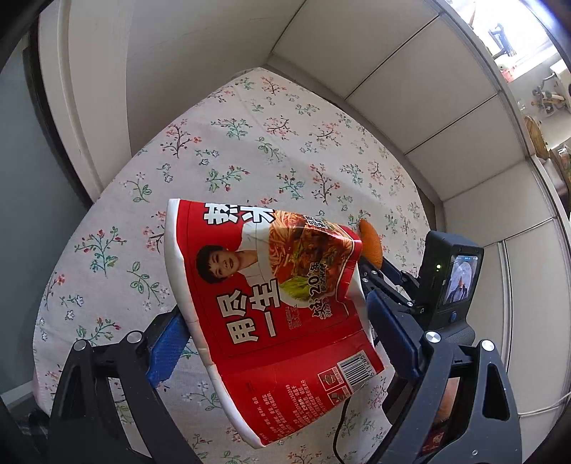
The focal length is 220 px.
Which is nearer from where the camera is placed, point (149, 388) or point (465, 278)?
point (149, 388)

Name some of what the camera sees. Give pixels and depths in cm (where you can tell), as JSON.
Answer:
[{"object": "orange peel", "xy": [371, 243], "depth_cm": 28.8}, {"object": "floral tablecloth", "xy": [228, 150], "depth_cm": 25.1}, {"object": "black cable", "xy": [339, 425]}]

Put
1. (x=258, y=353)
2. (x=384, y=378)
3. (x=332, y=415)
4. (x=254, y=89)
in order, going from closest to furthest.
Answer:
(x=258, y=353), (x=332, y=415), (x=384, y=378), (x=254, y=89)

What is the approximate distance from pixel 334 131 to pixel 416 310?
1.053ft

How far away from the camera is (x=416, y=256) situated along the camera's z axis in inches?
15.10

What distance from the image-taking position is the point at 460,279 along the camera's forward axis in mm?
139

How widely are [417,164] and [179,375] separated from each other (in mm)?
1209

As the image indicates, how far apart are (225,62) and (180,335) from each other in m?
0.678

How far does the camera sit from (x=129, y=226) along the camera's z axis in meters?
0.173

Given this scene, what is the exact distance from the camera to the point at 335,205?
30.8cm

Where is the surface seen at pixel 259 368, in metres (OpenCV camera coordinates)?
(-0.012, 0.064, 0.090)

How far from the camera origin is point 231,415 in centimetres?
7.4

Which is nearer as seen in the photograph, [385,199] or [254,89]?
[254,89]

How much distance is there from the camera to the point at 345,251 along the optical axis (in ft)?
0.337

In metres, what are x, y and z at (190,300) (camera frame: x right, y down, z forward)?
(-0.040, 0.028, 0.084)

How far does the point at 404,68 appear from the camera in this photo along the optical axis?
58.7 centimetres

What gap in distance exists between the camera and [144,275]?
0.553 feet

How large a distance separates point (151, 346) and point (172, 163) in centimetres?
20.5
